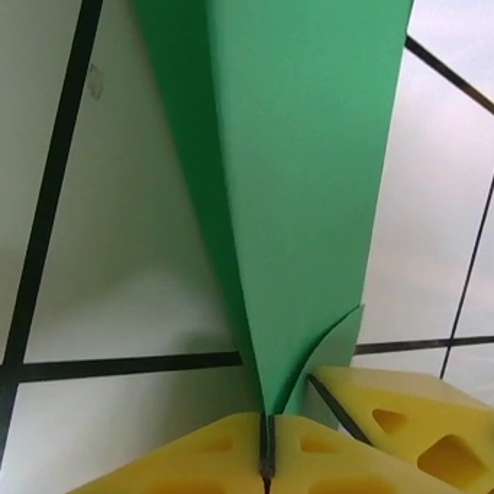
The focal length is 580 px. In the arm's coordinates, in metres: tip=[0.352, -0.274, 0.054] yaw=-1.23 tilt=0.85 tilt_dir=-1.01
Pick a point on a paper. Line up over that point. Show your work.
Paper: pixel (291, 102)
Where the gripper would land: (114, 355)
Gap right in the image ≈ 0.043 m
Gap up in the image ≈ 0.050 m
Image right, in the arm's axes = (cos(yaw), sin(yaw)) = (cos(-1.23), sin(-1.23)) = (0.334, -0.942)
Image up, in the arm's axes = (-sin(yaw), cos(yaw)) = (0.942, 0.334)
Move = gap right × image right + gap up × image up = 0.043 × (0.334, -0.942) + 0.050 × (0.942, 0.334) = (0.061, -0.024) m
Target = tip + move = (0.352, -0.274) + (0.061, -0.024) = (0.413, -0.298) m
Distance to move = √(0.061² + (-0.024)²) = 0.066 m
Lined up to begin with (within 0.02 m)? 0.066 ≥ 0.02, so no
